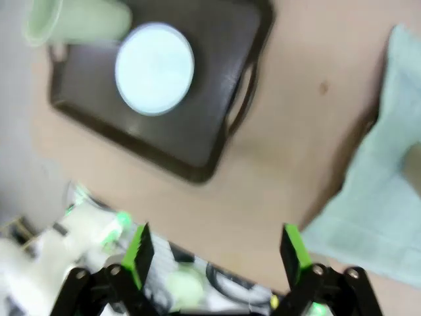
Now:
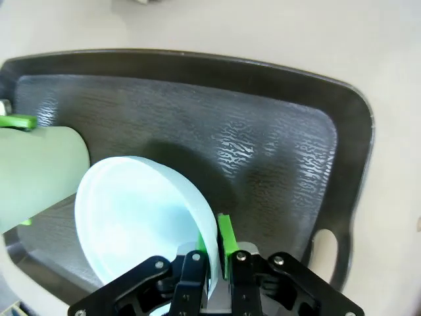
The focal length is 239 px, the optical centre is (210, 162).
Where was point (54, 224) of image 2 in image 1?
[93, 72]
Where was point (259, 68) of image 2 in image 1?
out of view
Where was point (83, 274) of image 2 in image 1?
[103, 106]
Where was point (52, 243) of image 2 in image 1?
[87, 86]
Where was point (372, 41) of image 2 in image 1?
out of view
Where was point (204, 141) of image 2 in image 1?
[192, 19]
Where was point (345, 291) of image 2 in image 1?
[267, 125]
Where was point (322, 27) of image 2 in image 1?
out of view
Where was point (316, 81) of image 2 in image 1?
out of view
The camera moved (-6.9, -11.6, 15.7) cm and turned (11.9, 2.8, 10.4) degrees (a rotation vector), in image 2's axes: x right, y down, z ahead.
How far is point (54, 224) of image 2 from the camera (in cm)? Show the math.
In image 1: (93, 72)
Lens distortion: too large to triangulate
Depth ≈ 23.4 cm
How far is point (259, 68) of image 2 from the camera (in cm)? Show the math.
In image 1: out of view, so can't triangulate
Depth ≈ 14.4 cm
